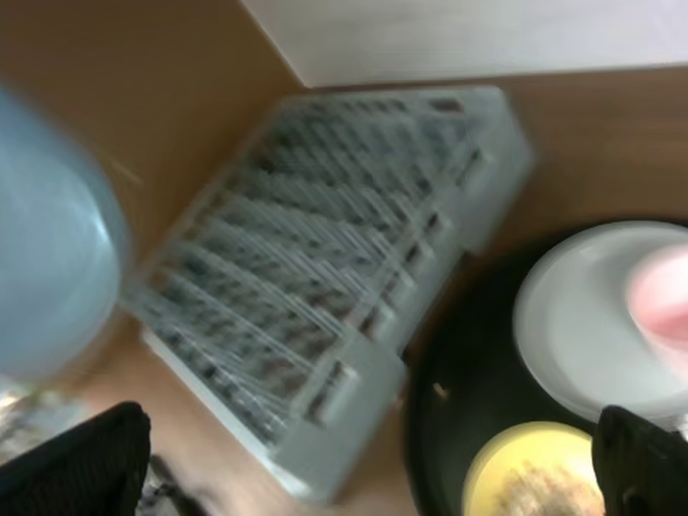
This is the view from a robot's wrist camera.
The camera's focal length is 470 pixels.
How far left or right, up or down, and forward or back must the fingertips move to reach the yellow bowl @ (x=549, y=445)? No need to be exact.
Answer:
Right 14 centimetres; down 20 centimetres; forward 19 centimetres
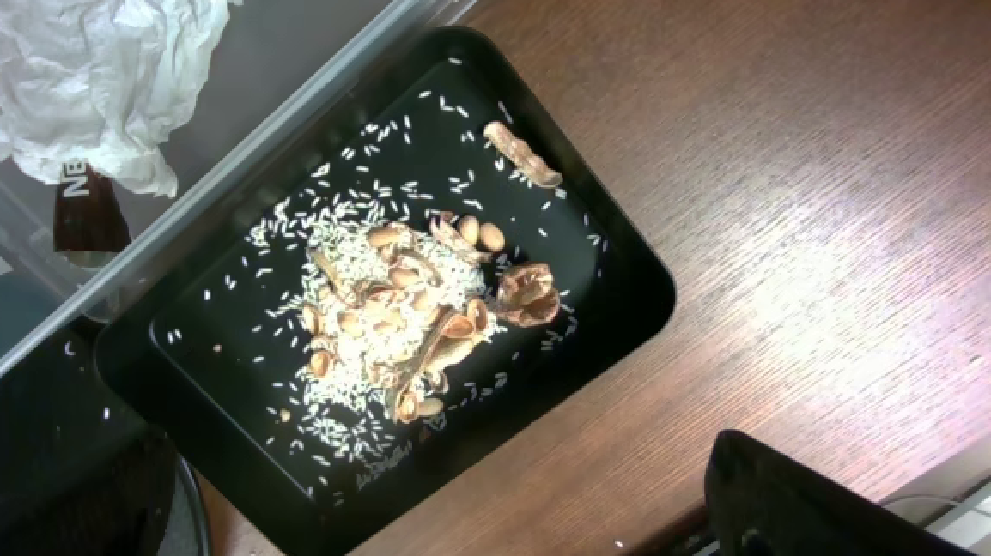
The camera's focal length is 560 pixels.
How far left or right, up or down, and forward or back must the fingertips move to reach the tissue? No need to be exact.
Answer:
Left 16 centimetres; up 6 centimetres; forward 19 centimetres
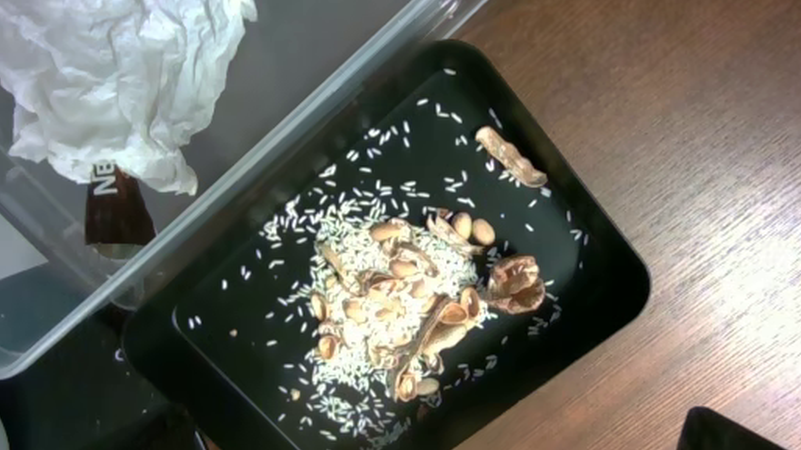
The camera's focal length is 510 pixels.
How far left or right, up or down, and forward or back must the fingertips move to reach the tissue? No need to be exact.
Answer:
Left 16 centimetres; up 6 centimetres; forward 19 centimetres
